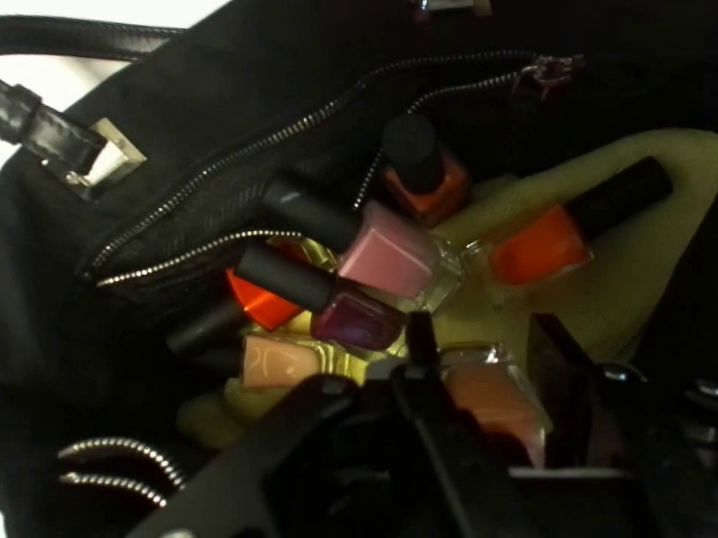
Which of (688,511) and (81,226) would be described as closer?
(688,511)

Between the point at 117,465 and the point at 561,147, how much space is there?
19.0 cm

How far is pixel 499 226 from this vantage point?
22.3 centimetres

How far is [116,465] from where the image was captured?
17.0 centimetres

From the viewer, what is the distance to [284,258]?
21.0 cm

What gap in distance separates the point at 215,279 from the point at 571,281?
0.472 ft

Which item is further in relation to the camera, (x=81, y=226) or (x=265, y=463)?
(x=81, y=226)

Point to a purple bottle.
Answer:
(358, 325)

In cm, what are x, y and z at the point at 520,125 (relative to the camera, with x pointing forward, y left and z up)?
(20.3, -6.0, 5.4)

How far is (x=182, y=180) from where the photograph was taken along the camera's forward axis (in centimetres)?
20.2

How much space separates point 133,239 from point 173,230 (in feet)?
0.047

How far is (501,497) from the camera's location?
0.078 m

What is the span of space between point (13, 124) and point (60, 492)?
0.365ft

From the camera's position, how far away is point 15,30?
20.7cm

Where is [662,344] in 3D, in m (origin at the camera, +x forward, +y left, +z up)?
(0.184, -0.104, -0.026)

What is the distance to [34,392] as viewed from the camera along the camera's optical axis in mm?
181

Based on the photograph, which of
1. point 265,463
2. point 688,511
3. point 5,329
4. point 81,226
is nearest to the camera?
point 688,511

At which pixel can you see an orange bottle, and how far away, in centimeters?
[538,246], 20.6 centimeters

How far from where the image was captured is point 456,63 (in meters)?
0.189

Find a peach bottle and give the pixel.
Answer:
(493,397)
